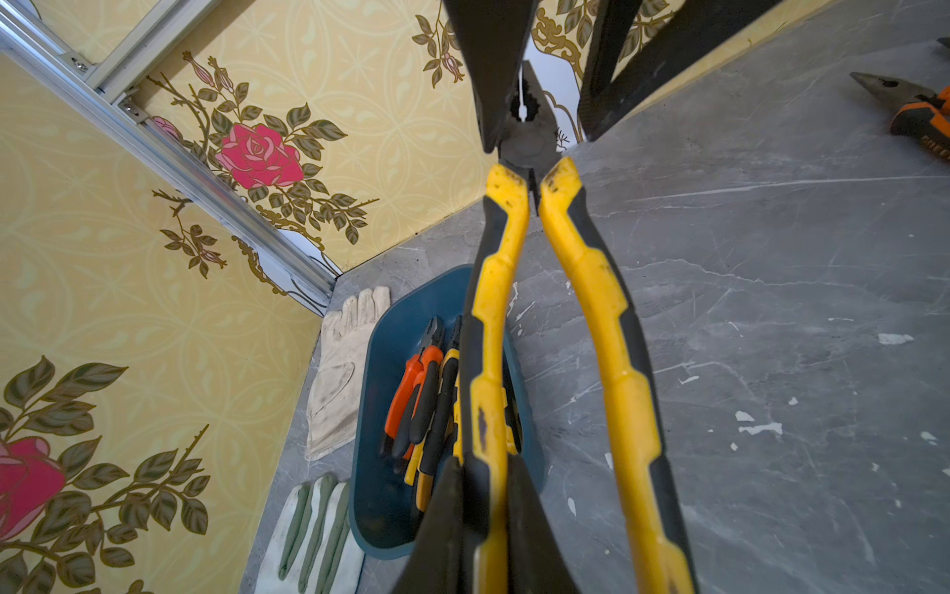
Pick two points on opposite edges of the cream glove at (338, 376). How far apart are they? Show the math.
Real size ≈ 24.9 cm
Opposite edges: (317, 459), (362, 291)
Size in pixels = √((362 - 317)² + (459 - 291)²) = 174 px
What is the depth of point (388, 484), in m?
0.30
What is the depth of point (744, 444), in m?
0.22
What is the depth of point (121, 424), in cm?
37.8
